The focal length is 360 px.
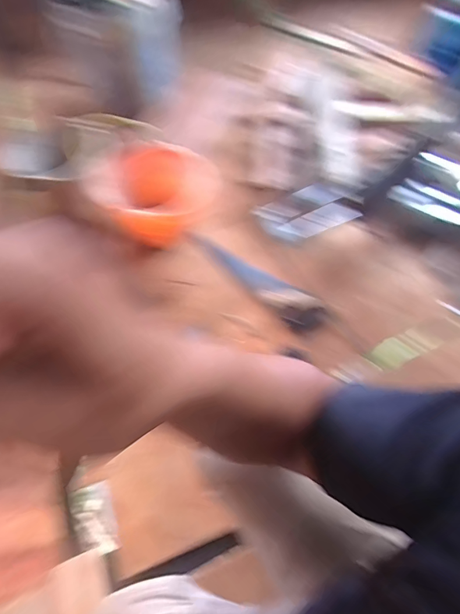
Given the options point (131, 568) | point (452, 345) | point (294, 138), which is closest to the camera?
point (131, 568)

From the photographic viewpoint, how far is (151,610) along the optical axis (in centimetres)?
48.2

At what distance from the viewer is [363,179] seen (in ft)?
3.175

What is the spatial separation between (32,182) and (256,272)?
0.711 metres

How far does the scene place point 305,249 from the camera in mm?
1043

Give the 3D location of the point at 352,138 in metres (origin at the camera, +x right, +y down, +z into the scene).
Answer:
(0.432, -0.594, 1.269)

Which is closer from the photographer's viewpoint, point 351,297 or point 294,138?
point 351,297

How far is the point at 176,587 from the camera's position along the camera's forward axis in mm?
514

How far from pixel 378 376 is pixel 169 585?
0.667 meters

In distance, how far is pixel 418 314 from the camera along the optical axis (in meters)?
0.959

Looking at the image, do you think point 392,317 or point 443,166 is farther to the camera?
point 443,166

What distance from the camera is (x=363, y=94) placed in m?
1.654

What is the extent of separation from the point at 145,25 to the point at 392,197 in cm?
93.2

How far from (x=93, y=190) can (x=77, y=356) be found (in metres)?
0.991

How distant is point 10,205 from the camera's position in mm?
1075

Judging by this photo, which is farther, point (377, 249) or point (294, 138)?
point (294, 138)

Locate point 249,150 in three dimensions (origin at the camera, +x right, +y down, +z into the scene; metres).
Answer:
(0.066, -0.530, 1.220)

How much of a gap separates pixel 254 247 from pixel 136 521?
27.97 inches

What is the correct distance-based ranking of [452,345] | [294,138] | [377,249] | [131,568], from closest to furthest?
[131,568] → [452,345] → [377,249] → [294,138]

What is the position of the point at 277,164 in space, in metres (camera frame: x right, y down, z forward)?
(0.157, -0.471, 1.191)

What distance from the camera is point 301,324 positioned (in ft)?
3.106

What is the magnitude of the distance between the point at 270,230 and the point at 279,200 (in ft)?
0.623

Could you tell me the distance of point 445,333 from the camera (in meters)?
0.934
